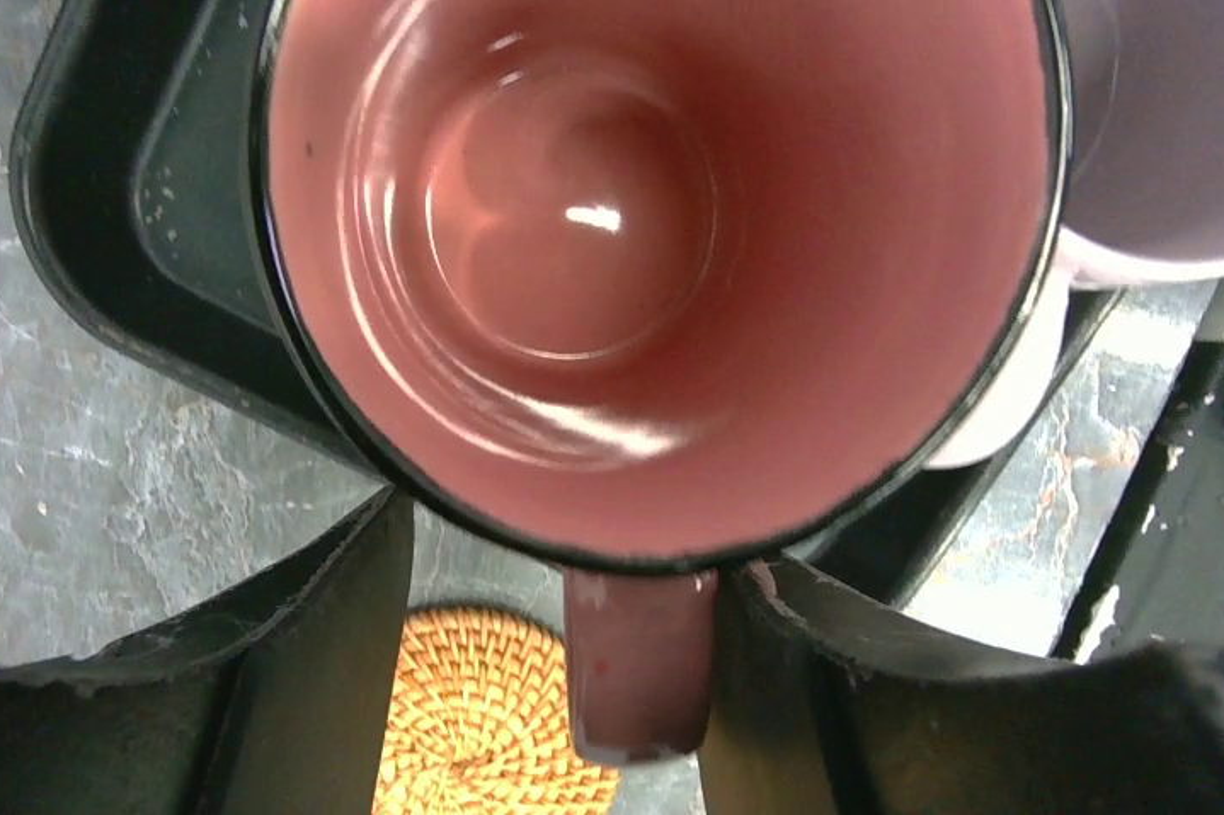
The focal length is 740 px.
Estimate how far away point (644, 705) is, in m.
0.102
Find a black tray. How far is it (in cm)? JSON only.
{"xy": [126, 160], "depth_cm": 17.6}
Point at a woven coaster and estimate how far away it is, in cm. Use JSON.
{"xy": [482, 756], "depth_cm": 21.7}
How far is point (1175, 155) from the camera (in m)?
0.151
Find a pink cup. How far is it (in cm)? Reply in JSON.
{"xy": [657, 237], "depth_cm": 12.1}
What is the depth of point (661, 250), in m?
0.121
